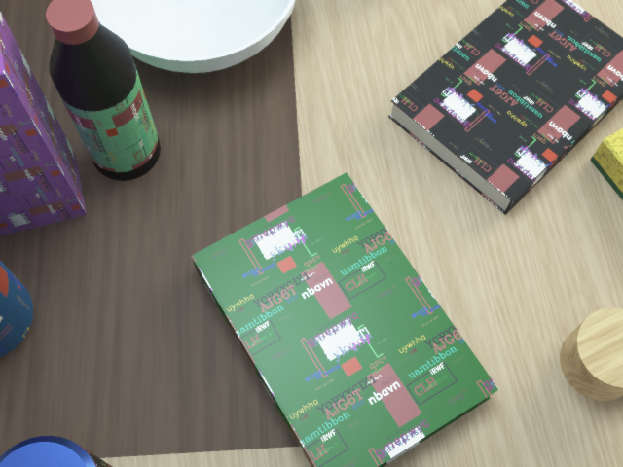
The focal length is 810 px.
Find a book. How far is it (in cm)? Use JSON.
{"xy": [342, 329], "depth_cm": 57.7}
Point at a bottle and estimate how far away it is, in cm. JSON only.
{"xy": [101, 91], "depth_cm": 54.3}
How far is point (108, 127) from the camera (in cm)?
58.0
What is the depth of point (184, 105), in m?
0.684
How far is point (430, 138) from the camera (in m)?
0.656
